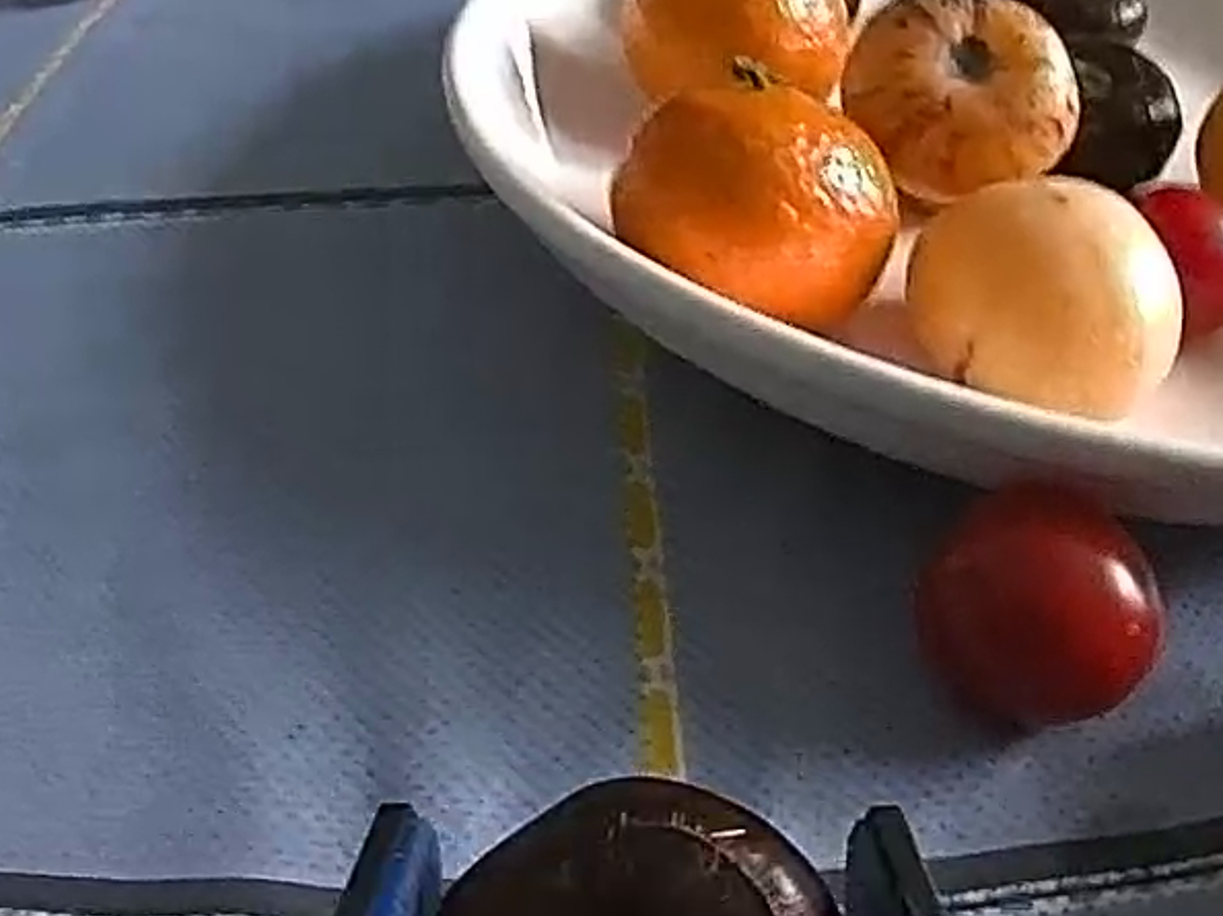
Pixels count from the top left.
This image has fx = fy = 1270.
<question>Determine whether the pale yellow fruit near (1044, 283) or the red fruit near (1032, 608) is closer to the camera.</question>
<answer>The red fruit</answer>
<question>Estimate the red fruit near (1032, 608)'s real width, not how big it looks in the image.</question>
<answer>~0.032 m</answer>
